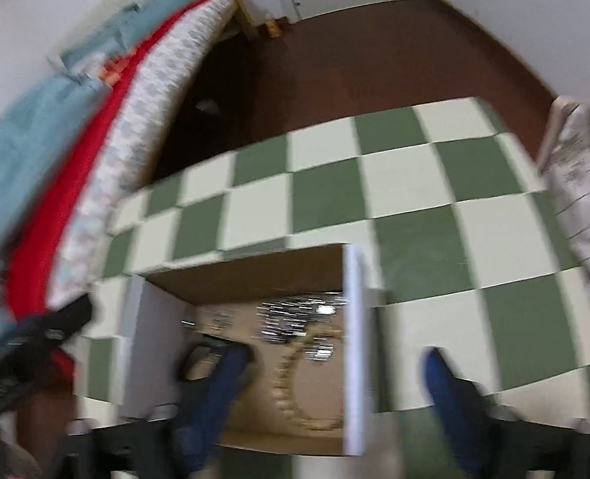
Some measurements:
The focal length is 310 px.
[request] Is the spot at pixel (x=215, y=278) set back farther from the camera than the spot at pixel (x=368, y=71)? Reply YES or NO.
[reply] NO
[request] Depth to the spot at pixel (x=160, y=375), please. A rough figure will do.
[reply] approx. 226 mm
[request] For this image, is the spot at pixel (x=192, y=76) less than 2100 mm away from the camera? Reply YES or NO.
[reply] YES
[request] How far is the spot at pixel (x=348, y=14) from me, looking through this camera? A rough figure will do.
[reply] approx. 1612 mm
[request] Can you tell me whether the spot at pixel (x=470, y=239) or the spot at pixel (x=568, y=134) is closer to the camera?
[reply] the spot at pixel (x=470, y=239)
